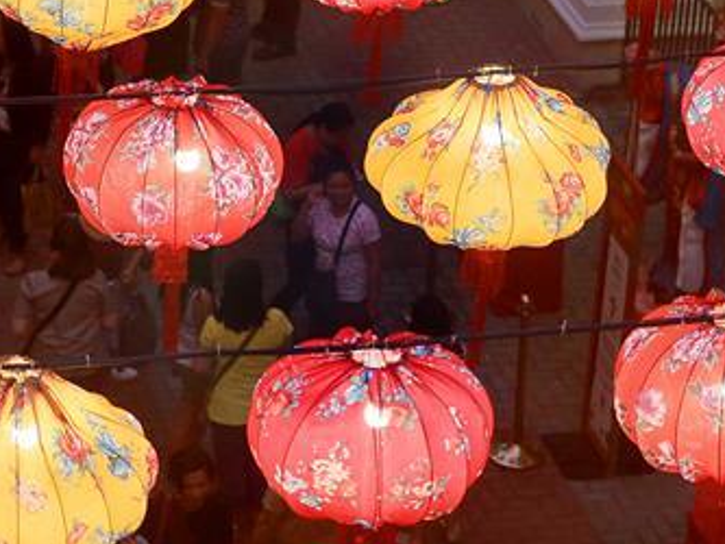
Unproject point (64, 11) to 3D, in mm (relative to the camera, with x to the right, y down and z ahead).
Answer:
(-1360, -1186, 18817)

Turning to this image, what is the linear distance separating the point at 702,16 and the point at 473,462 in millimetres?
9617

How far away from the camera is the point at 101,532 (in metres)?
15.4

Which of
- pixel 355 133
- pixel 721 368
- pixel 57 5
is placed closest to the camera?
pixel 721 368

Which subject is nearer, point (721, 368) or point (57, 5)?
point (721, 368)

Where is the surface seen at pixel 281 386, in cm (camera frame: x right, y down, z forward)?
(-31, 43, 1563)

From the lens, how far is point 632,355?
16.2 meters

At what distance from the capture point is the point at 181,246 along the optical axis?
17332 millimetres

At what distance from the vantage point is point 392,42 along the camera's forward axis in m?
25.7

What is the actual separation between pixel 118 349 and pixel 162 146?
402 centimetres

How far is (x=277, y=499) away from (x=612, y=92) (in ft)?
20.4

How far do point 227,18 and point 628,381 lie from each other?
7512 mm

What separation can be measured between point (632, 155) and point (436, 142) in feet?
16.1

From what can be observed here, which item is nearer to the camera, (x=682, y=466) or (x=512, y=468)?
(x=682, y=466)

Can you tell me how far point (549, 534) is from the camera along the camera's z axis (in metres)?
21.1

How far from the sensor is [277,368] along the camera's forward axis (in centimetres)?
1567

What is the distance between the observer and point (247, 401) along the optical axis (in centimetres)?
1968

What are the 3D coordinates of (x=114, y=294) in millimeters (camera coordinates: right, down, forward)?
(-1282, 118, 21320)

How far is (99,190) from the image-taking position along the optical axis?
56.3 ft

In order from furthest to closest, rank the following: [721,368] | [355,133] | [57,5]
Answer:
[355,133], [57,5], [721,368]

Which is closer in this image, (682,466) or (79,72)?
(682,466)

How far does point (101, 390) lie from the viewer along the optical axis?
70.7 ft

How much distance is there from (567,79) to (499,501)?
4.59 metres
